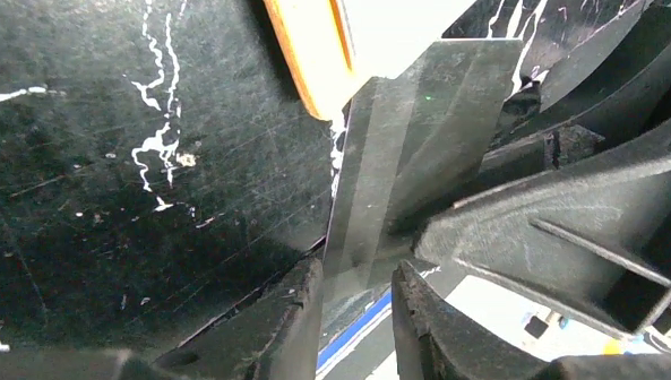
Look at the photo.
[INFO] measured distance the spot at (125, 93) to the spot at (259, 59) (millimetres): 25
[INFO] greater camera distance (the spot at (631, 189), the spot at (126, 318)): spot at (631, 189)
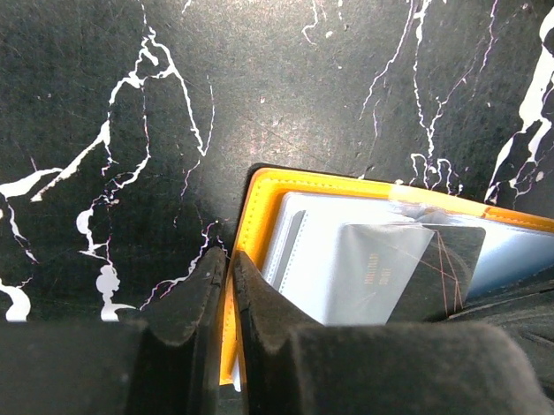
[INFO] measured distance the spot at (512, 104) to the spot at (461, 256) (millimetres): 63
[INFO] greater camera distance (the spot at (512, 104), the spot at (76, 86)): spot at (512, 104)
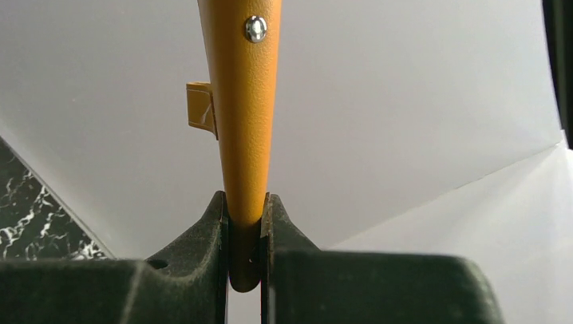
[INFO] measured distance the spot at (442, 290) to the spot at (128, 57) (millimetres): 629
[INFO] greater camera distance (the spot at (527, 115), the spot at (223, 84)): spot at (527, 115)
